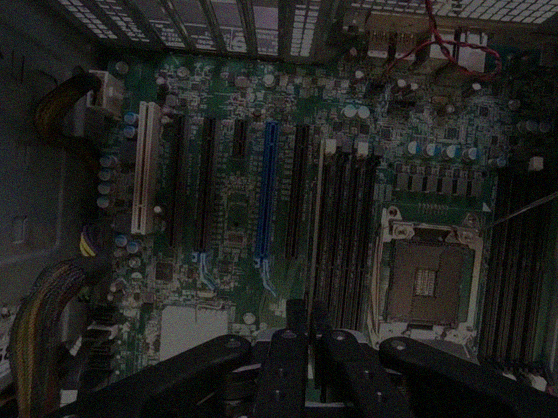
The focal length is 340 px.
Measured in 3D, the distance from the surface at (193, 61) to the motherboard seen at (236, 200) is 98 mm.
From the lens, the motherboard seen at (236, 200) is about 234 mm away.
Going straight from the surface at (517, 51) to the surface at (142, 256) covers 285 mm.
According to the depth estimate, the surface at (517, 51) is 223 mm from the camera.
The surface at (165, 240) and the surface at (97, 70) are 112 mm apart.
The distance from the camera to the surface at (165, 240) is 227 mm.
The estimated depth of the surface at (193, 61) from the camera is 229 mm.
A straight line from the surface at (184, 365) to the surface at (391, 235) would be 178 mm long.
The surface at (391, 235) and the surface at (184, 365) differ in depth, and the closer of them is the surface at (184, 365).
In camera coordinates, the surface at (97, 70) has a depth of 206 mm.
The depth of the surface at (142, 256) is 235 mm.
